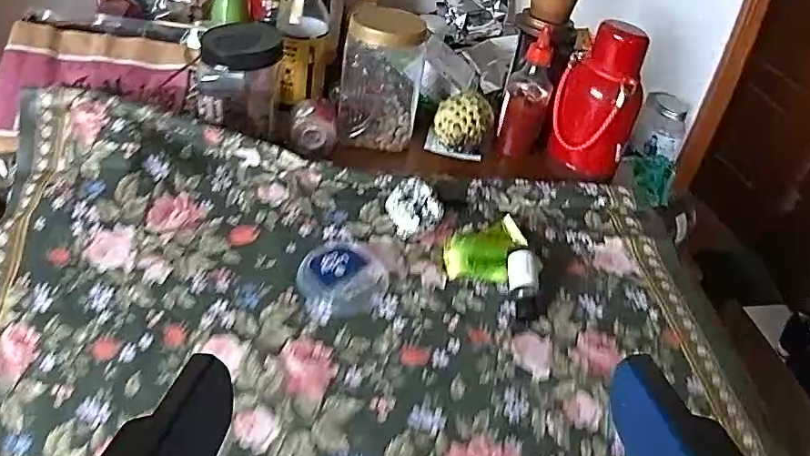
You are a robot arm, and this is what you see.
Input: One statement says the floral cloth at (165, 357) is right of the image centre; another says it is left. Which should be rejected, the first or the second?
Output: the first
Input: Should the camera pan left to bring the red thermos at (597, 102) to the centre of the shot?
Output: no
